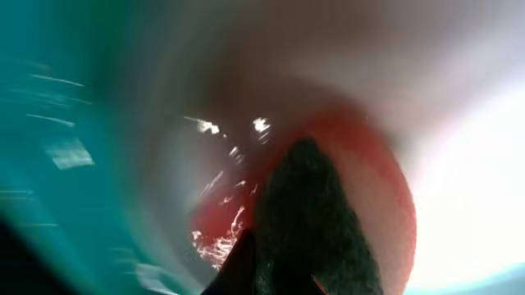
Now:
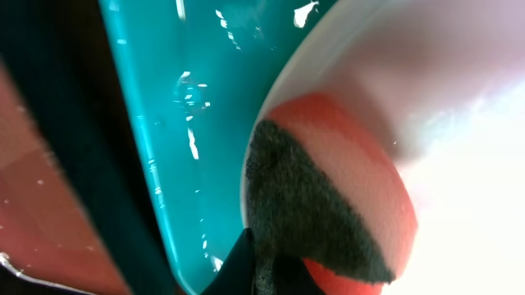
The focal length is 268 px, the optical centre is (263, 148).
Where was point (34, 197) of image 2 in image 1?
out of view
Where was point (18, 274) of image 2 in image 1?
out of view
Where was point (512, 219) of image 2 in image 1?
[418, 185]
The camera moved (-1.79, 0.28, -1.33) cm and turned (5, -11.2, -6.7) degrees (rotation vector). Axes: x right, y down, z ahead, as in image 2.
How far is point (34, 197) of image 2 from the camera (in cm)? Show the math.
Match in image 1: out of view, so can't triangulate
Depth by eye ≈ 16.4 cm
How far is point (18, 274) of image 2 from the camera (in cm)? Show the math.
Match in image 1: out of view, so can't triangulate
Depth by eye ≈ 22.3 cm
